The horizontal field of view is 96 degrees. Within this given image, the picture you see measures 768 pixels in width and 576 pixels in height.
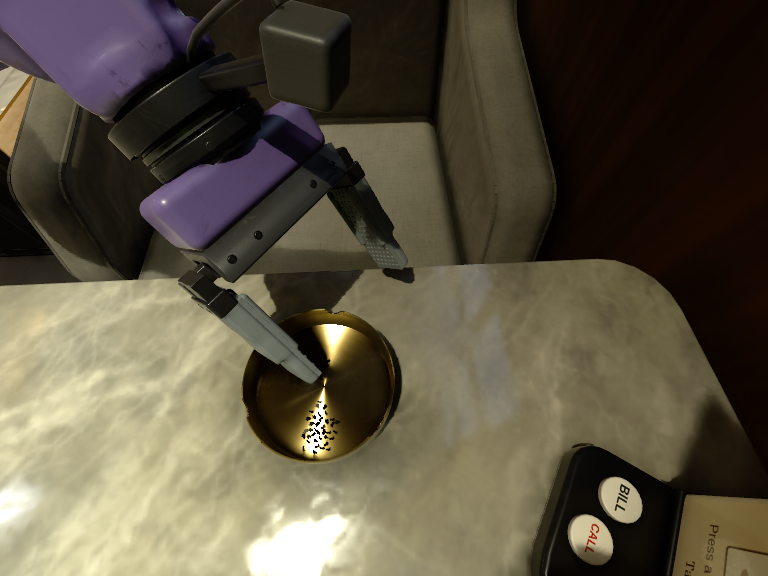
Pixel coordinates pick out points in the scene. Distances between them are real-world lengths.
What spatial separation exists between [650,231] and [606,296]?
12.1cm

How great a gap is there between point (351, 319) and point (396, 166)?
584mm

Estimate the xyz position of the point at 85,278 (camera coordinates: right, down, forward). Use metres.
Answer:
(-0.514, -0.016, 0.593)

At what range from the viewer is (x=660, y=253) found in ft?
1.135

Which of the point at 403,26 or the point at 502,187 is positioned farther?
the point at 403,26

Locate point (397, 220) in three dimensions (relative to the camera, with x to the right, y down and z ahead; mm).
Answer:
(27, -136, 693)

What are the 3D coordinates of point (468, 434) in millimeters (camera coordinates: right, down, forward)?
(60, 104, 244)

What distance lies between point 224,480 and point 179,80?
231mm

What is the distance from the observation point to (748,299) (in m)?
0.267

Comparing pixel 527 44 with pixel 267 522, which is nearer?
pixel 267 522

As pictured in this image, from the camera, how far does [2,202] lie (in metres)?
0.753

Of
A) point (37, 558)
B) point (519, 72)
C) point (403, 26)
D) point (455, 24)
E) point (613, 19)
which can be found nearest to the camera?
point (37, 558)

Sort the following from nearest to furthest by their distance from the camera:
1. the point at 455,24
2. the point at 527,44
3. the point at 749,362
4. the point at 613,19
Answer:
1. the point at 749,362
2. the point at 613,19
3. the point at 527,44
4. the point at 455,24

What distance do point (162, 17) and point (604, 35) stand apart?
0.486 meters

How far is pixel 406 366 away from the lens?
0.877ft

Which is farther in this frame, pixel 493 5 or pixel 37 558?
pixel 493 5

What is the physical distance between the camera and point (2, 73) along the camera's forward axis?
5.619 ft

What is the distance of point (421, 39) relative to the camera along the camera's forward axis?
0.734 metres

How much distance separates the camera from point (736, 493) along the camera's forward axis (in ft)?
0.750

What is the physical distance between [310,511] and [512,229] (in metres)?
0.445

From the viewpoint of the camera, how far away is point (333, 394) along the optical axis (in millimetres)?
255

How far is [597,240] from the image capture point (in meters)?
0.440

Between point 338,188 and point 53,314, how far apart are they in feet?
0.867
